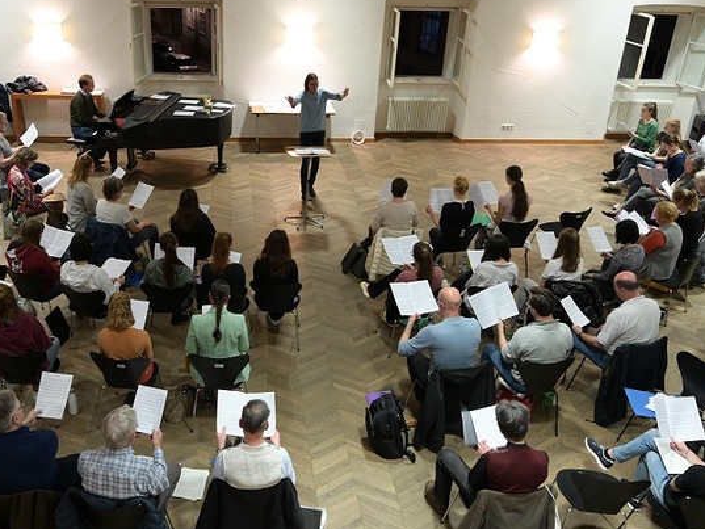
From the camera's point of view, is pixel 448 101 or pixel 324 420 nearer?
pixel 324 420

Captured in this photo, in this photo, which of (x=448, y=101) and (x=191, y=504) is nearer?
(x=191, y=504)

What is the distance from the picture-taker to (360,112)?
12240mm

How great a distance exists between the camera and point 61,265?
19.4 ft

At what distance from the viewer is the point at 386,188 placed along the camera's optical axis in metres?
7.39

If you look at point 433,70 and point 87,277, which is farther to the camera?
point 433,70

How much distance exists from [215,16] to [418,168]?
417 centimetres

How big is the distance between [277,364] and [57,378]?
228 cm

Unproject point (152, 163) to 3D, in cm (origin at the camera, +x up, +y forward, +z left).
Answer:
(159, 1071, 315)

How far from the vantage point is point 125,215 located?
21.5ft

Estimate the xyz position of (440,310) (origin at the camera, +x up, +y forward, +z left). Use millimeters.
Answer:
(-360, 5679, -676)

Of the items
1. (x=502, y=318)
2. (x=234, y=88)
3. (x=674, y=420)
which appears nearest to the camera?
(x=674, y=420)

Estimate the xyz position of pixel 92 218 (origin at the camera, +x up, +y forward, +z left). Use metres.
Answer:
(0.45, 6.56, 2.52)

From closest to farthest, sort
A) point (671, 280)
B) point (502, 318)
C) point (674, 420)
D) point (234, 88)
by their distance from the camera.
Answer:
point (674, 420), point (502, 318), point (671, 280), point (234, 88)

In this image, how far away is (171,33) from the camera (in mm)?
11812

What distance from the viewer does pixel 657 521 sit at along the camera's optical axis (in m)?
4.51

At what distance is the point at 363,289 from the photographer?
6950 millimetres

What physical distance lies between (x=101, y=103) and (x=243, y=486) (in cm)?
897

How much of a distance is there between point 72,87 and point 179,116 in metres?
2.92

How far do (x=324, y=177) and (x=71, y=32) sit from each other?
15.7 feet

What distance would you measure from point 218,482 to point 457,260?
16.2 feet

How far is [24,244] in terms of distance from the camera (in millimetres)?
5774

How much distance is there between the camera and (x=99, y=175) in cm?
1003
